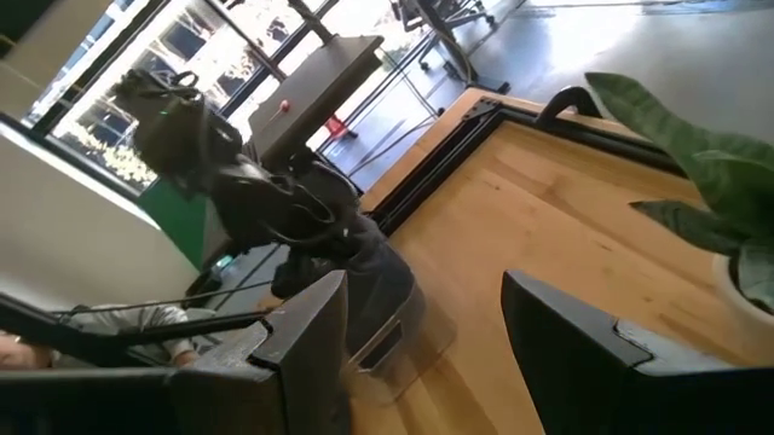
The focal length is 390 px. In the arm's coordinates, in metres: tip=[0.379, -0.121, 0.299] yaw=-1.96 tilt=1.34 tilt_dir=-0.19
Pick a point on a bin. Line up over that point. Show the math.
Bin: at (377, 284)
Going straight down, the gripper lands: below the image
Gap right in the image ≈ -0.205 m
Gap up in the image ≈ 0.262 m
Image right, in the arm's axes = (cos(yaw), sin(yaw)) = (cos(-1.96), sin(-1.96)) = (-0.379, -0.925)
Image up, in the arm's axes = (-sin(yaw), cos(yaw)) = (0.925, -0.379)
Move = gap right * image right + gap up * image up = -0.205 * (-0.379, -0.925) + 0.262 * (0.925, -0.379) = (0.320, 0.090) m
New position = tip + move = (0.379, -0.121) + (0.320, 0.090) = (0.699, -0.031) m
Length of the move = sqrt(0.320^2 + 0.090^2) = 0.332 m
Lined up before moving (within 0.02 m)? 0.332 >= 0.02, so no
